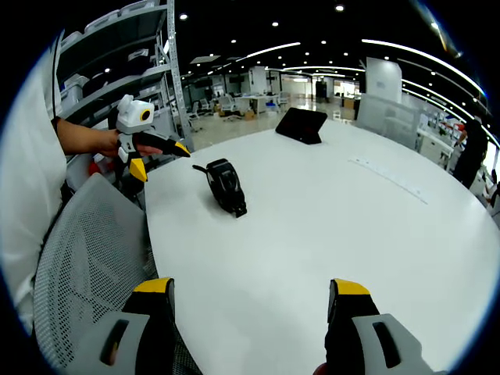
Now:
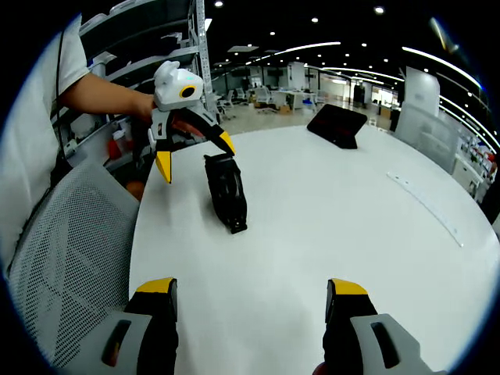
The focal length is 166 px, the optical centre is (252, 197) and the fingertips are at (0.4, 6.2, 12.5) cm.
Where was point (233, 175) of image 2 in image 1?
[233, 174]
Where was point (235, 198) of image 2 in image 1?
[235, 190]
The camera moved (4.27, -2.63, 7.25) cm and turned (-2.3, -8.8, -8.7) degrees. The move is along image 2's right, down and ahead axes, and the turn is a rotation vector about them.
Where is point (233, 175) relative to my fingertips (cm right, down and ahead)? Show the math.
Match in image 1: (233, 174)
Lens distortion: small
Without the rotation = (233, 174) rotated by (2.3, 8.8, 8.7) degrees = (263, 167)
Parallax in x = 263 - 233 = 30 px
Pixels from centre = 263 - 252 = 11 px
Depth = (focal length × move right - pixels from centre × move ahead) / parallax = (166 × 4.27 - 11 × 7.25) / 30 = (708.82 - 79.75) / 30 = 629.07 / 30 = 21.0 cm
Right of the camera = (x - centre x) × depth / focal length = (233 - 252) × 21.0 / 166 = -2.4 cm
Down from the camera = (y - centre y) × depth / focal length = (175 - 197) × 21.0 / 166 = -2.8 cm
From the fingertips = (right, down, depth) - fingertips = (-2.4, -2.8, 21.0) - (0.4, 6.2, 12.5) = (-2.8, -9.0, 8.5) cm
Would the fingertips close on that exact spot? no
